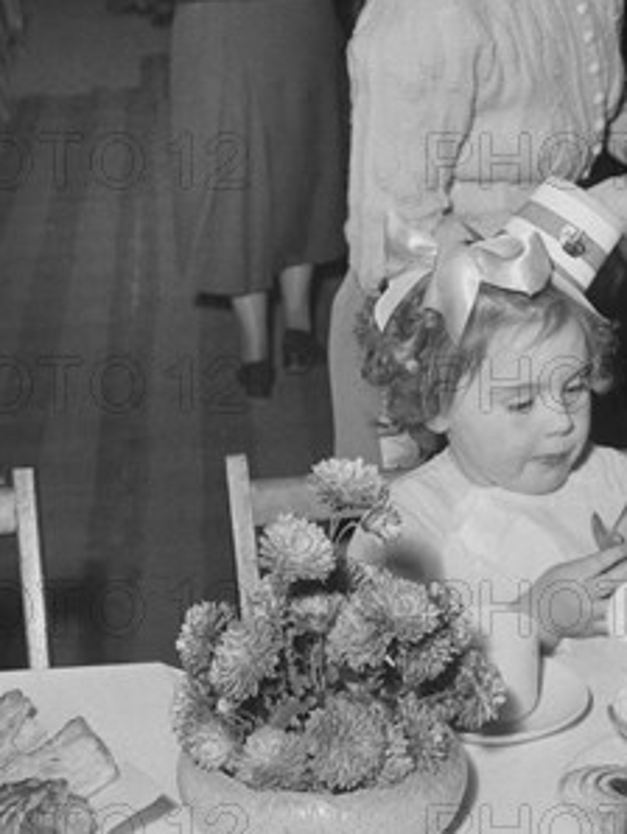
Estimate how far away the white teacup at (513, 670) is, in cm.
205.9
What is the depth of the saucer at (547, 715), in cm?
209.0
